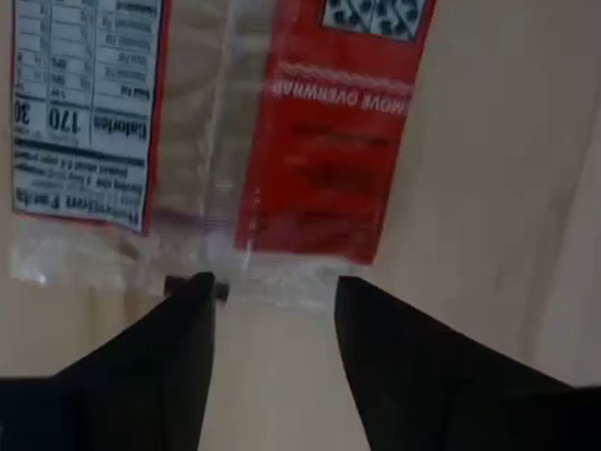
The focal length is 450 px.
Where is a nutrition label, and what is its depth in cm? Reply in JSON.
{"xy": [90, 8], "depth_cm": 10.4}
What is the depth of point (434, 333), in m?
0.074
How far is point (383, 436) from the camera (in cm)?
8.1
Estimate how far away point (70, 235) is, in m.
0.126
